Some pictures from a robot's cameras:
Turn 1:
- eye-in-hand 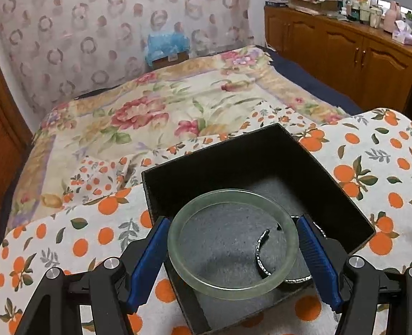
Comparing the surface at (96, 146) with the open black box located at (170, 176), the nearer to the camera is the open black box located at (170, 176).
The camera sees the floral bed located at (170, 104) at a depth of 36.3 inches.
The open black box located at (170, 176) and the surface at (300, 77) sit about 39.7 inches from each other.
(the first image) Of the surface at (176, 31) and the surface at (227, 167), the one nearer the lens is the surface at (227, 167).
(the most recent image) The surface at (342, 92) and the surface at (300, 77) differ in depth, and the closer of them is the surface at (300, 77).
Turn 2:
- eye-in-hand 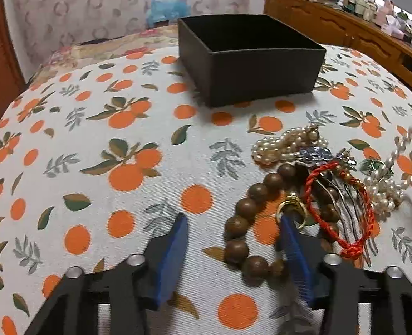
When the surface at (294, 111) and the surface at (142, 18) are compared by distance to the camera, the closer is the surface at (294, 111).
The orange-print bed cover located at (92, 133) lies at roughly 7.2 inches from the camera.
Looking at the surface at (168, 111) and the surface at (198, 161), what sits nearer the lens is the surface at (198, 161).
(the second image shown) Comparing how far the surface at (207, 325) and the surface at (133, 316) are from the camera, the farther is the surface at (207, 325).
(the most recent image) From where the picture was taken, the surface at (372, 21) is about 39.7 inches away.
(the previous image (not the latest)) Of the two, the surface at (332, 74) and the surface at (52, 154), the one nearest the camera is the surface at (52, 154).
